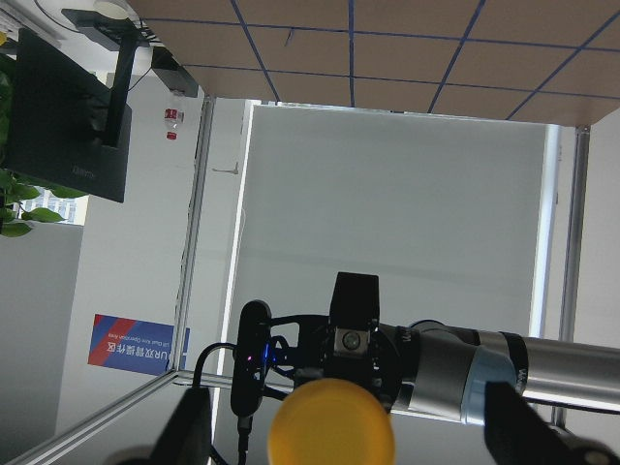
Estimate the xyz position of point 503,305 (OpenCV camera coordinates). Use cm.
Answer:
(104.1, 39.8, 245.3)

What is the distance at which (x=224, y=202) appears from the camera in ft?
8.701

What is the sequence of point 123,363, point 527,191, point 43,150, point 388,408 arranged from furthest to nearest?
point 123,363
point 527,191
point 43,150
point 388,408

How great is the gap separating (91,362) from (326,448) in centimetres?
287.7

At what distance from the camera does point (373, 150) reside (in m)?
2.577

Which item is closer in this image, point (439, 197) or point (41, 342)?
point (439, 197)

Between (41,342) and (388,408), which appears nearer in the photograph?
(388,408)

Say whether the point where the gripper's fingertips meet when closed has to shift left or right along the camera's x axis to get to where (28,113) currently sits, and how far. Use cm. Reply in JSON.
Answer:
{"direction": "left", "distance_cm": 64.7}

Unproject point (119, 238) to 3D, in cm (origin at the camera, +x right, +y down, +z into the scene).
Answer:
(-113.6, 3.7, 266.2)

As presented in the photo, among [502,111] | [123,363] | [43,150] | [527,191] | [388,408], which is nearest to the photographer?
[388,408]

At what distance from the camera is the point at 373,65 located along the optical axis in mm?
1129

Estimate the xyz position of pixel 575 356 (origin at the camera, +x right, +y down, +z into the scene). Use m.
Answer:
(0.318, 0.149, 0.540)

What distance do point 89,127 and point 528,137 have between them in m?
2.196

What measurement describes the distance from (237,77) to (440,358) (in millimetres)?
1093

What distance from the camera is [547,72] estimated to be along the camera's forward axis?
3.478 feet

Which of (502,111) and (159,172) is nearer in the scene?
(502,111)

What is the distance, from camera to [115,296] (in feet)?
8.683

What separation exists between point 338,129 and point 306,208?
0.496m

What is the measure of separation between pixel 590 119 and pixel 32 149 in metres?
1.493

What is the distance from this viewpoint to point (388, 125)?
257.4 centimetres

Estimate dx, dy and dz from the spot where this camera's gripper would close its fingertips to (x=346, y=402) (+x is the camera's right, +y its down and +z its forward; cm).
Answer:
(0.2, 0.9, 1.7)

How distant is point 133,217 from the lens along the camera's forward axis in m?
2.657

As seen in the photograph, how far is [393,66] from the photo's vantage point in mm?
1122

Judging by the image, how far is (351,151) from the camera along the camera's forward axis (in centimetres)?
259.3

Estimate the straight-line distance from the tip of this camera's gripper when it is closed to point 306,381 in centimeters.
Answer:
16.5

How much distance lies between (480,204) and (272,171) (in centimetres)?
119.1

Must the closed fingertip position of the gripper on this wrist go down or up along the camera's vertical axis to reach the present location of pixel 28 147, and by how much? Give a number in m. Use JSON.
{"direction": "up", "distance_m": 0.248}
